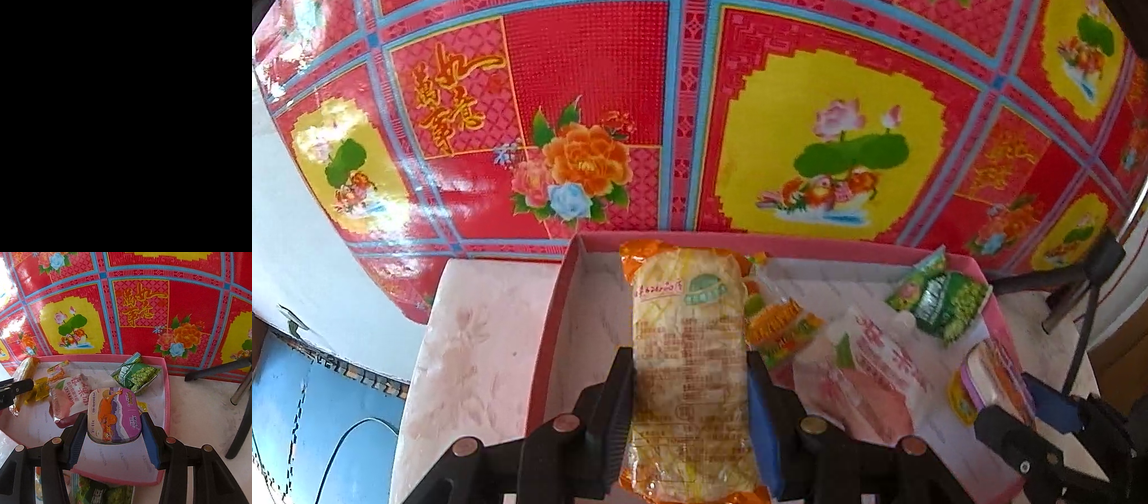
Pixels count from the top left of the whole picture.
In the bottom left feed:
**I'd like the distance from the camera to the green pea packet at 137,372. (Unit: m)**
0.178 meters

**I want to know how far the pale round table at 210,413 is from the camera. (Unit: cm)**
15.9 centimeters

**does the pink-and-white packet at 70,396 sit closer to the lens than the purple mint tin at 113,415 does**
No

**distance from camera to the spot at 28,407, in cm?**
18.4 centimeters

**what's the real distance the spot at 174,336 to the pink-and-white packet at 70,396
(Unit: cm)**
16.3 centimeters

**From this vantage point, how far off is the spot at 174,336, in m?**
0.164 meters

